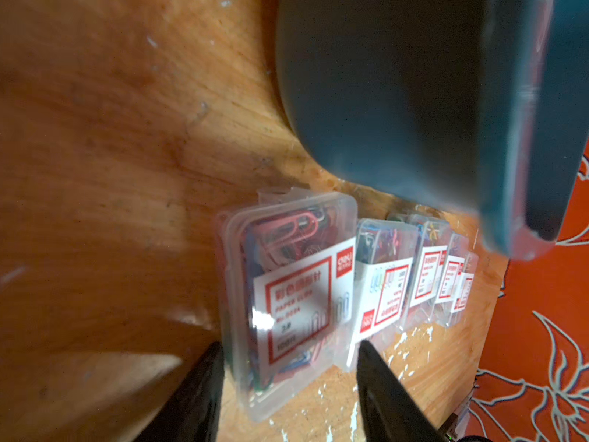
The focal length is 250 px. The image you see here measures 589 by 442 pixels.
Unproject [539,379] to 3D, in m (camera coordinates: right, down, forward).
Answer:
(0.552, 0.334, 0.579)

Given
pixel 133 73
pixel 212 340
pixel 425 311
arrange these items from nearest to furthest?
pixel 133 73
pixel 212 340
pixel 425 311

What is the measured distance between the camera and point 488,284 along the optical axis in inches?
18.81

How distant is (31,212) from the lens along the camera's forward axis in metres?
0.054

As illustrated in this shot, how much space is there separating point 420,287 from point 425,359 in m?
0.189

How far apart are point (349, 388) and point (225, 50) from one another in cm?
19.9

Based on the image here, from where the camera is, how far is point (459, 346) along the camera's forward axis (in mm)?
411

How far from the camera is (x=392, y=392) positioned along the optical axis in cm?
7.1

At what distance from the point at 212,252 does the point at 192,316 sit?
0.022m

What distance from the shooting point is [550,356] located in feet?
1.875

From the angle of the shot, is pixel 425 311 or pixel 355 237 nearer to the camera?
pixel 355 237

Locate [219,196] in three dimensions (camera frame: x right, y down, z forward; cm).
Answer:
(-2.5, -0.8, 8.3)

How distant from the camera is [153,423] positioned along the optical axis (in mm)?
61

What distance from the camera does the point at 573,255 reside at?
1.851 ft

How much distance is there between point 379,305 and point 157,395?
0.330ft

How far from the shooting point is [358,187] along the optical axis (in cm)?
13.3

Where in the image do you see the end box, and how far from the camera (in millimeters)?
[287, 291], 84 millimeters
